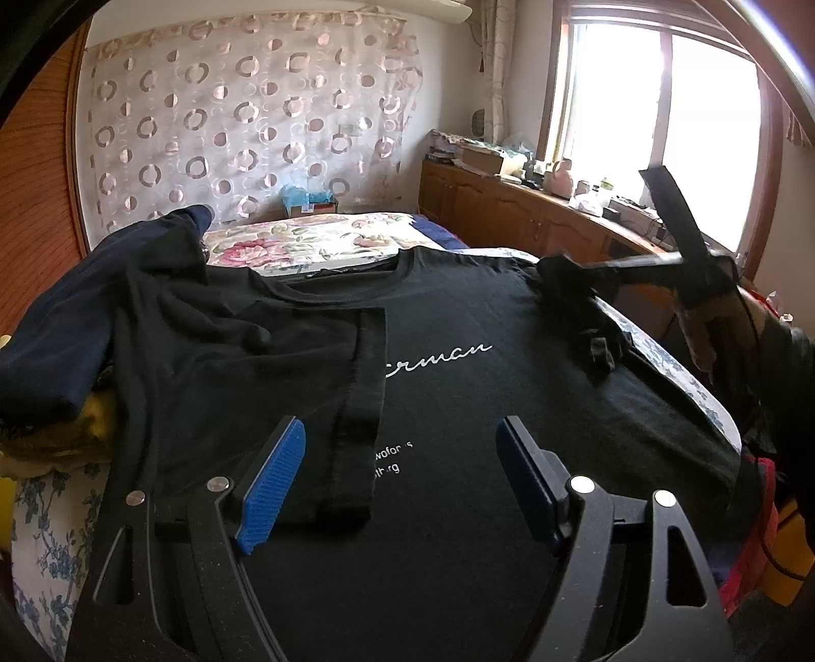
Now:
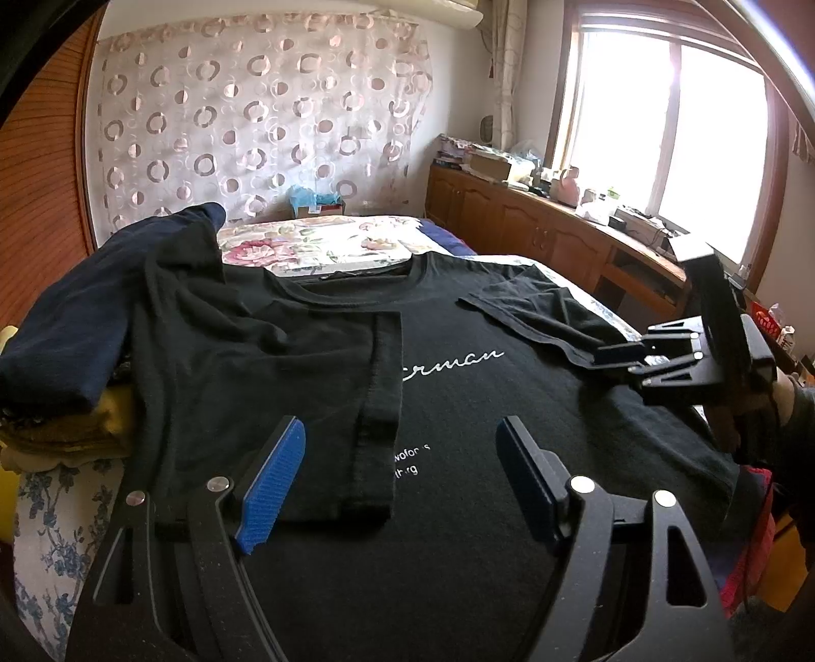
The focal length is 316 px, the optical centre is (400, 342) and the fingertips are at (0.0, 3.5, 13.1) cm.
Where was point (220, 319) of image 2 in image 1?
[201, 321]
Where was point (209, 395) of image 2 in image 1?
[189, 399]
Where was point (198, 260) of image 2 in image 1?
[180, 263]
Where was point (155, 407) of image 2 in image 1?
[137, 411]
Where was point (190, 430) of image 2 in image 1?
[170, 434]
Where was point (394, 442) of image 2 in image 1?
[374, 441]
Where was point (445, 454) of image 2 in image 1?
[428, 453]
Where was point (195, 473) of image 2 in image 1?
[176, 477]
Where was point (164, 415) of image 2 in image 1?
[146, 419]
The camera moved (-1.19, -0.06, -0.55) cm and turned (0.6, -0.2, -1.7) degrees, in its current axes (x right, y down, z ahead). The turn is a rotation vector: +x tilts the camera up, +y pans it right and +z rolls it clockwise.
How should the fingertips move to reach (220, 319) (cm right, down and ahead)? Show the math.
Match in image 1: (201, 321)
Lens distortion: too large to triangulate
Depth: about 19.9 cm
Right of the camera: about -12.9 cm
Down from the camera: about -1.7 cm
Offset = (right, down, depth) - fingertips = (-12.9, -1.7, 19.9) - (0.0, 3.5, 13.1) = (-12.9, -5.2, 6.8) cm
Between the fingers? no
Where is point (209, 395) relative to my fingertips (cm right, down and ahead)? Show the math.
Match in image 1: (189, 399)
Lens distortion: too large to triangulate
Depth: about 16.2 cm
Right of the camera: about -11.4 cm
Down from the camera: about 3.2 cm
Offset = (right, down, depth) - fingertips = (-11.4, 3.2, 16.2) - (0.0, 3.5, 13.1) = (-11.4, -0.3, 3.1) cm
Between the fingers? no
